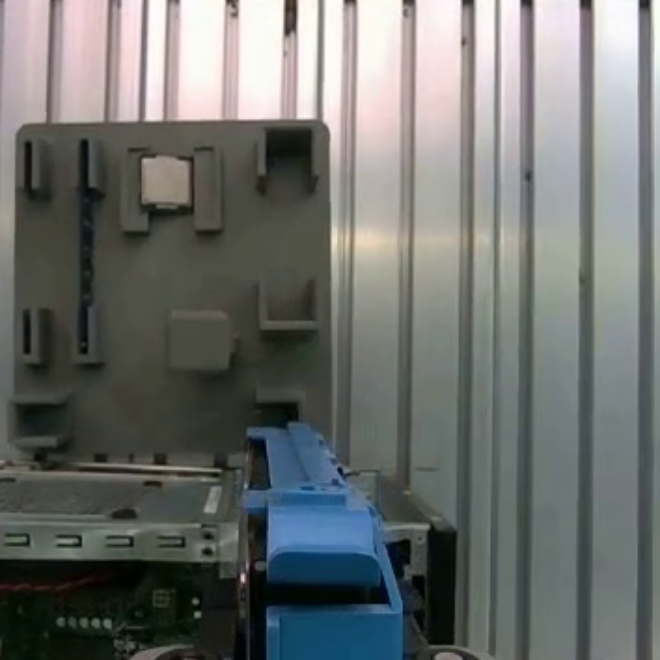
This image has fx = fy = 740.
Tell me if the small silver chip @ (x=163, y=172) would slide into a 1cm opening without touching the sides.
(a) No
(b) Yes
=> a
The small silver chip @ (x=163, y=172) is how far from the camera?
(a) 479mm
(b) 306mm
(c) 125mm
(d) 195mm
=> a
